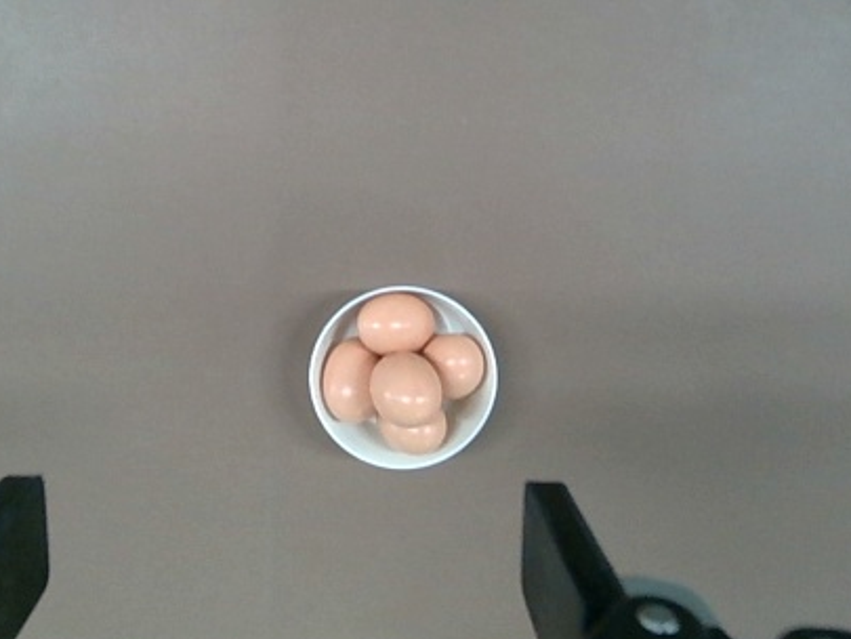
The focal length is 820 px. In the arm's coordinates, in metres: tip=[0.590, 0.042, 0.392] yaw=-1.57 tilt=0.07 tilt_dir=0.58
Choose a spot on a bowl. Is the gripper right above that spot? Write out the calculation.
Bowl: pixel (404, 381)
Going straight down, the gripper lands at: (347, 258)
Error right in the picture ≈ 0.035 m
Error up in the picture ≈ -0.067 m
Picture right, in the arm's axes = (cos(yaw), sin(yaw)) = (cos(-1.57), sin(-1.57)) = (0.001, -1.000)
Picture up, in the arm's axes = (-sin(yaw), cos(yaw)) = (1.000, 0.001)
Move = error right · picture right + error up · picture up = 0.035 · (0.001, -1.000) + (-0.067) · (1.000, 0.001) = (-0.067, -0.035) m
New position = tip + move = (0.590, 0.042) + (-0.067, -0.035) = (0.523, 0.007) m
Distance to move = √((-0.067)² + (-0.035)²) = 0.076 m
Lined up (within 0.02 m)? 0.076 ≥ 0.02, so no
